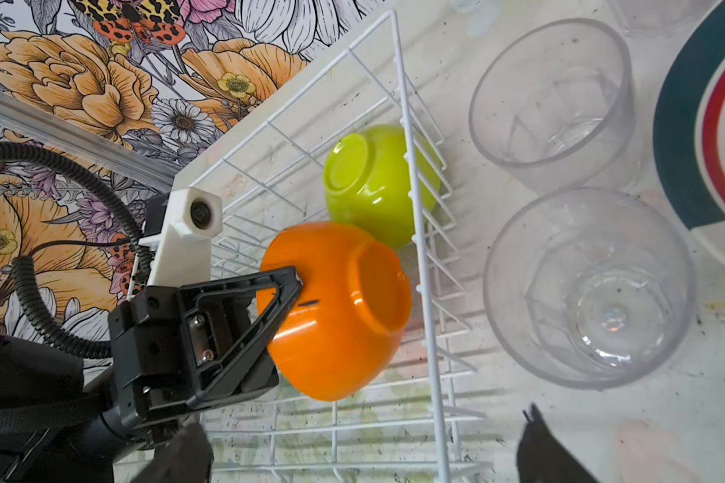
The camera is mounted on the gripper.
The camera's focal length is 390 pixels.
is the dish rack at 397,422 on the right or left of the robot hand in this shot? right
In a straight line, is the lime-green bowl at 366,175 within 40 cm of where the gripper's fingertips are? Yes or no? yes
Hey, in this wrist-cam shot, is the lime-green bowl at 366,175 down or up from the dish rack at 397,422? up
